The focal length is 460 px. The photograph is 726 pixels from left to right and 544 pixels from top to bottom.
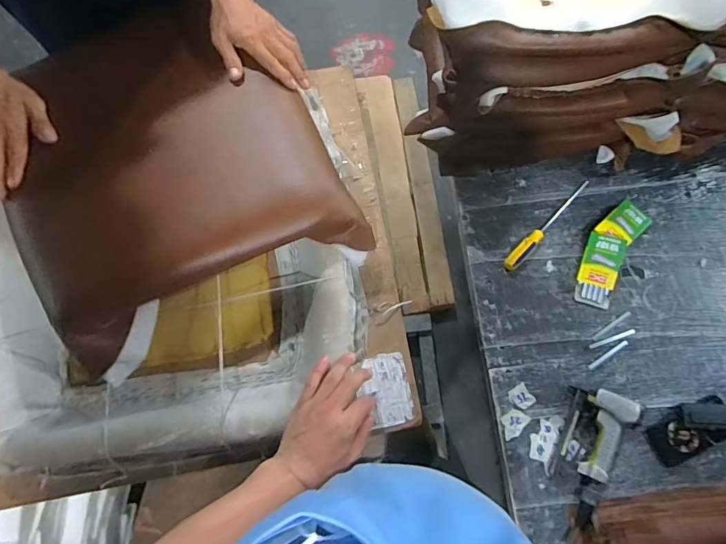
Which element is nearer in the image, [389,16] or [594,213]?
[594,213]

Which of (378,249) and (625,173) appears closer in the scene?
(378,249)

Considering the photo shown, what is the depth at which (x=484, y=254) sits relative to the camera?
1.001 metres

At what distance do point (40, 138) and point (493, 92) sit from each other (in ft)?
2.376

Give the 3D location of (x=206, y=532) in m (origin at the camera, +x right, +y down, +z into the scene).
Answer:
(-0.146, 0.245, 0.448)

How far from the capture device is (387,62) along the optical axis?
80.22 inches

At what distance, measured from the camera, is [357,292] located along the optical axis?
0.698 meters

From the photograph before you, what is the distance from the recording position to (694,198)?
0.979 meters

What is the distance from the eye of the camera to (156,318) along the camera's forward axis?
2.174 ft

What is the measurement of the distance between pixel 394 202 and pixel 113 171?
121.0cm

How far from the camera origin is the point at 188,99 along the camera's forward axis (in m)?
0.684

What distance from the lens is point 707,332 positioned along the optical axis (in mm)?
912

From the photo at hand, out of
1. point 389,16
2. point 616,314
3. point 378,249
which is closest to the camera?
point 378,249

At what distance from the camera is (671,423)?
87.0cm

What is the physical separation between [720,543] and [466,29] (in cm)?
88.0

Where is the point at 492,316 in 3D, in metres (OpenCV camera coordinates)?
(0.276, 0.094, 0.963)

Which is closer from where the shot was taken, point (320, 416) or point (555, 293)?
point (320, 416)

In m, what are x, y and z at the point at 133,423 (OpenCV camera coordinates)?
(-0.294, 0.195, 0.616)

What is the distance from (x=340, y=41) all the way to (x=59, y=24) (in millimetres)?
1506

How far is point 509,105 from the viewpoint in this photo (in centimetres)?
87.8

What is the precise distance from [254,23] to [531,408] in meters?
0.845

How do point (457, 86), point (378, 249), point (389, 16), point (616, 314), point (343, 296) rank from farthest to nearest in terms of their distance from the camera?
point (389, 16)
point (616, 314)
point (457, 86)
point (378, 249)
point (343, 296)

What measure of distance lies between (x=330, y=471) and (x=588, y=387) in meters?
0.620
